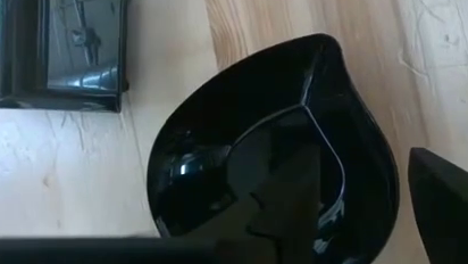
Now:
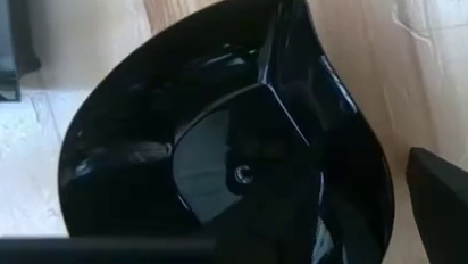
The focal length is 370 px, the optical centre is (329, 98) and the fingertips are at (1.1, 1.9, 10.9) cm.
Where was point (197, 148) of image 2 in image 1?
[247, 153]
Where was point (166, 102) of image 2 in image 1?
[228, 118]
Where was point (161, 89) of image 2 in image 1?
[225, 108]
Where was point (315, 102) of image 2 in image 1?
[341, 121]
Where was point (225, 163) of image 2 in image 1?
[268, 165]
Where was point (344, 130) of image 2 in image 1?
[363, 142]
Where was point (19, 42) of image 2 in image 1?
[119, 70]
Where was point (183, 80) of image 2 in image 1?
[242, 102]
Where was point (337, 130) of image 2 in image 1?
[357, 142]
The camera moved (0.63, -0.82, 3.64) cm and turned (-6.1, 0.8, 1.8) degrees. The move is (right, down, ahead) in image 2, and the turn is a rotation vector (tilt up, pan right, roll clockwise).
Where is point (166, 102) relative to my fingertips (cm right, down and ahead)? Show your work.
Match in image 1: (228, 118)
Lens distortion: small
Without the rotation = (228, 118) rotated by (6.1, -0.8, -1.8) degrees = (223, 82)
Parallax in x = 223 - 166 = 57 px
Pixels from centre = 223 - 329 = -106 px
Depth = (focal length * move right - pixels from centre * move ahead) / parallax = (370 * 0.63 - (-106) * 3.64) / 57 = (233.1 - (-385.84)) / 57 = 618.94 / 57 = 10.9 cm
Right of the camera = (x - centre x) * depth / focal length = (166 - 329) * 10.9 / 370 = -4.8 cm
Down from the camera = (y - centre y) * depth / focal length = (102 - 98) * 10.9 / 370 = 0.1 cm
Offset = (right, down, depth) - fingertips = (-4.8, 0.1, 10.9) - (1.1, 1.9, 10.9) = (-5.9, -1.8, 0.0) cm
If I closed now, would that point be between the fingertips? no
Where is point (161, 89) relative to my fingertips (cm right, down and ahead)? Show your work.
Match in image 1: (225, 108)
Lens distortion: small
Without the rotation = (225, 108) rotated by (6.1, -0.8, -1.8) degrees = (219, 72)
Parallax in x = 219 - 161 = 58 px
Pixels from centre = 219 - 329 = -110 px
Depth = (focal length * move right - pixels from centre * move ahead) / parallax = (370 * 0.63 - (-110) * 3.64) / 58 = (233.1 - (-400.4)) / 58 = 633.5 / 58 = 10.9 cm
Right of the camera = (x - centre x) * depth / focal length = (161 - 329) * 10.9 / 370 = -4.9 cm
Down from the camera = (y - centre y) * depth / focal length = (89 - 98) * 10.9 / 370 = -0.3 cm
Offset = (right, down, depth) - fingertips = (-4.9, -0.3, 10.9) - (1.1, 1.9, 10.9) = (-6.0, -2.2, 0.0) cm
If I closed now, would that point be between the fingertips? no
